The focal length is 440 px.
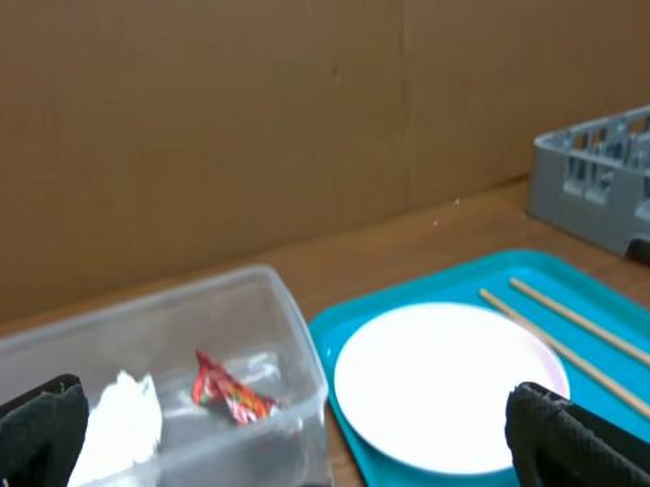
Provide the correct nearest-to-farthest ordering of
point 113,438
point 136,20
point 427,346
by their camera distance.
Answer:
1. point 113,438
2. point 427,346
3. point 136,20

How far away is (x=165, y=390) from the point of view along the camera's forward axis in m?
0.425

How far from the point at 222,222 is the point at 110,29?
276 millimetres

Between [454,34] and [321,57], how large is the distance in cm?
19.0

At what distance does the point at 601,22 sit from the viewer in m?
0.667

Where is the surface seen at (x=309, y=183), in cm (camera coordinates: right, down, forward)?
(-2.4, -8.7, 64.0)

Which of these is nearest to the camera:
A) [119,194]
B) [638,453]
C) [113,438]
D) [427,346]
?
[638,453]

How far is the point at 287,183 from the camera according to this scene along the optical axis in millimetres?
630

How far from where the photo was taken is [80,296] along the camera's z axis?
620mm

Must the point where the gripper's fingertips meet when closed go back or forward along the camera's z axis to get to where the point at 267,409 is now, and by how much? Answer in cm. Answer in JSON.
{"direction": "forward", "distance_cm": 26.1}

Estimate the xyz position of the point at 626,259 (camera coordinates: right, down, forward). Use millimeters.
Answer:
(347, 18, 525)

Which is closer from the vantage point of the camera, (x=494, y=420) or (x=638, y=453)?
(x=638, y=453)

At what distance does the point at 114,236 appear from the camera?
594 mm

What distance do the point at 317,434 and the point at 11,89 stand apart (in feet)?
1.673

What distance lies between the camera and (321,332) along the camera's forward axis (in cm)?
46.8

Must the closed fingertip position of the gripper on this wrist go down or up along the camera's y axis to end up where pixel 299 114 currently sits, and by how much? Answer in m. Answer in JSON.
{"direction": "up", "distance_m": 0.208}

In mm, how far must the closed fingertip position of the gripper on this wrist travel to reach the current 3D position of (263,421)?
181

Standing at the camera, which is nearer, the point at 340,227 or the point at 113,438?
the point at 113,438

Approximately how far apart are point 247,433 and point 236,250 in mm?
424

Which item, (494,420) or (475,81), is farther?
(475,81)

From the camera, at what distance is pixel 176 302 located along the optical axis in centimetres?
39.7

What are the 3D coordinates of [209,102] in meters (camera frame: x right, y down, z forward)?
(-0.148, -0.180, 0.552)

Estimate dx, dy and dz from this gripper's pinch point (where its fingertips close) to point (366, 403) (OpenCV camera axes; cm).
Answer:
(4.1, 10.2, 27.9)

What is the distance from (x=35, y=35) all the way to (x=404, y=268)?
1.675ft

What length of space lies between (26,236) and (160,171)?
0.658 feet

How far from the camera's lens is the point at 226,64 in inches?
21.20

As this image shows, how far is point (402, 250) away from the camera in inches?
24.06
